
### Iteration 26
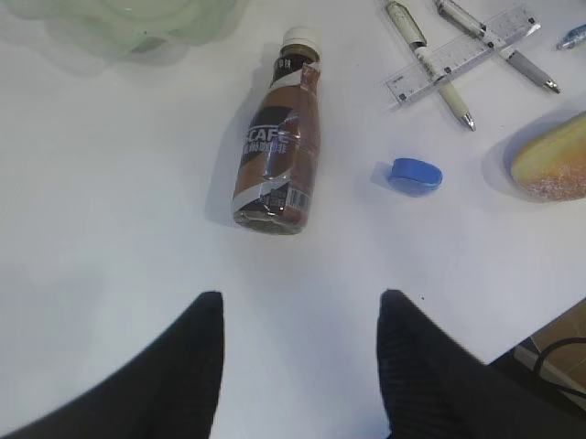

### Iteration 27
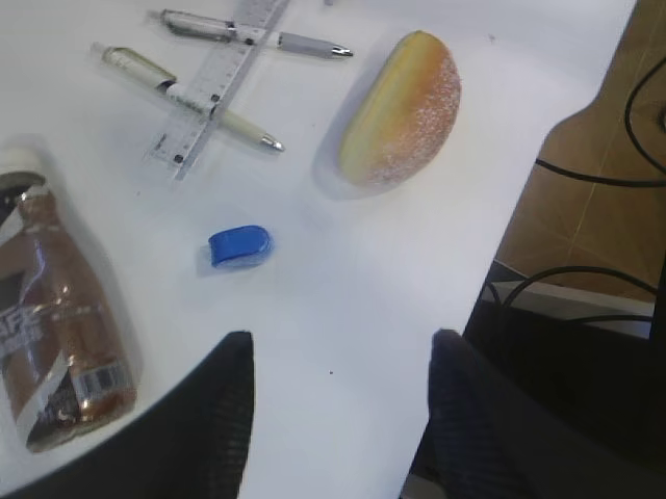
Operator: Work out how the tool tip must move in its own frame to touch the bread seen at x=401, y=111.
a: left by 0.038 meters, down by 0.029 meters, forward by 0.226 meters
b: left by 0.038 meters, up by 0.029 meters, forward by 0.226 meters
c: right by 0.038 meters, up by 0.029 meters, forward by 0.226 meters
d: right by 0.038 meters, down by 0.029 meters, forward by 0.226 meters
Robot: c

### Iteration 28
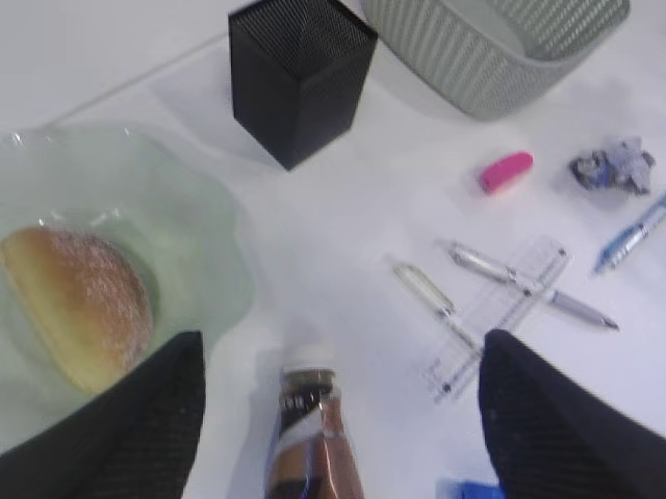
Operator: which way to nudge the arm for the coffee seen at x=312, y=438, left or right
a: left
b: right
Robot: a
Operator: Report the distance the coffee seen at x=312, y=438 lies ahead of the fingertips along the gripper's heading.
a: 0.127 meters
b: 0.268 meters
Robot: a

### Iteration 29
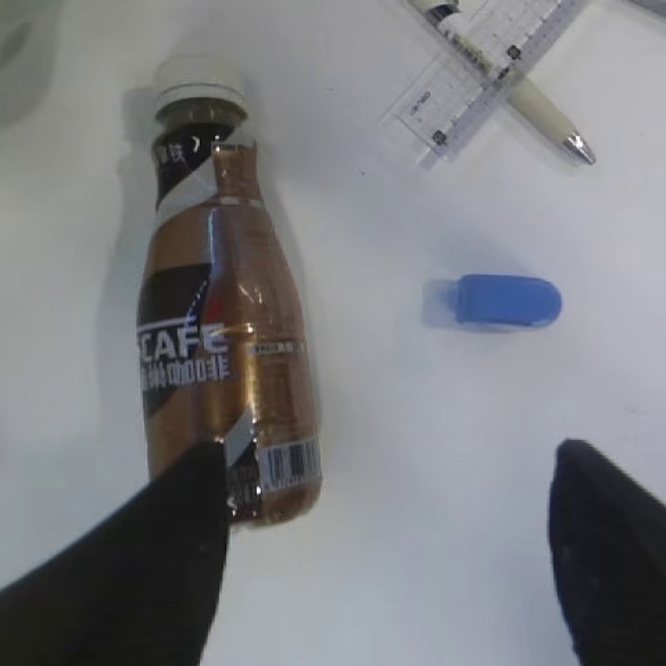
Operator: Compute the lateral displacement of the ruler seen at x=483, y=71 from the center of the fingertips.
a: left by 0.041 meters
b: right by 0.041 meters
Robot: b
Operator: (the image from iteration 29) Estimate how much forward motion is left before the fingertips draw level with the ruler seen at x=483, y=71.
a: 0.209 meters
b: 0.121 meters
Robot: a
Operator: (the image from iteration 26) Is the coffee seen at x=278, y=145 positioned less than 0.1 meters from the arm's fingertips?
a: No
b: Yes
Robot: a
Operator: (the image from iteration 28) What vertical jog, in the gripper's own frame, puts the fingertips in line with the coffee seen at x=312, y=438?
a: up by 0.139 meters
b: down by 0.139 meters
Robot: b
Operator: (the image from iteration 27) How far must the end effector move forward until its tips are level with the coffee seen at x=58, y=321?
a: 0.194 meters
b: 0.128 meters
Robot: b
